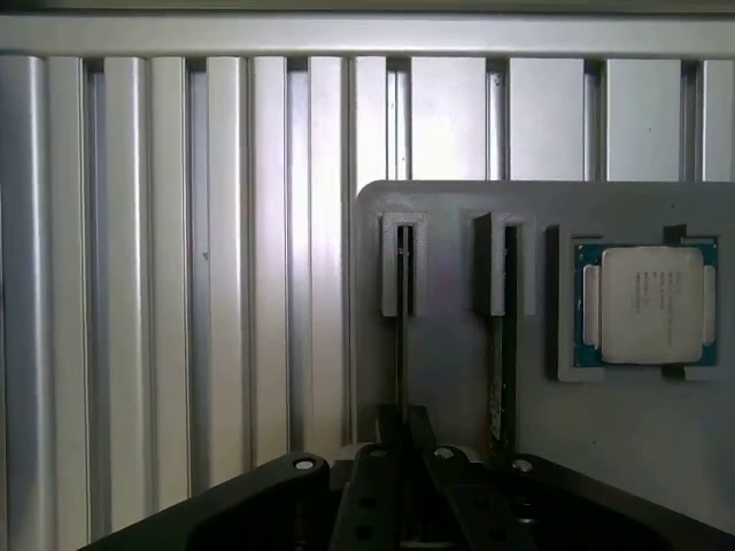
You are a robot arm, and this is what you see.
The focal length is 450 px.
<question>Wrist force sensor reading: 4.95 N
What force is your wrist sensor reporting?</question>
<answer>My wrist force sensor is reporting 4.95 N.</answer>
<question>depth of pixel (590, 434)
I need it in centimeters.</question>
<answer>17.4 cm</answer>
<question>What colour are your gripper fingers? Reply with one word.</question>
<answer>Black</answer>
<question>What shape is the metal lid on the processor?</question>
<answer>It is roughly square with rounded corners.</answer>
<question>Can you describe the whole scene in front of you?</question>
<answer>I'm looking down at a silvery metal surface with long parallel grooves, and a gray fixture plate sits on it. The plate holds a computer processor on the right and has two slotted holders with thin boards standing in them. My black gripper fingers reach in from the bottom of the view.</answer>
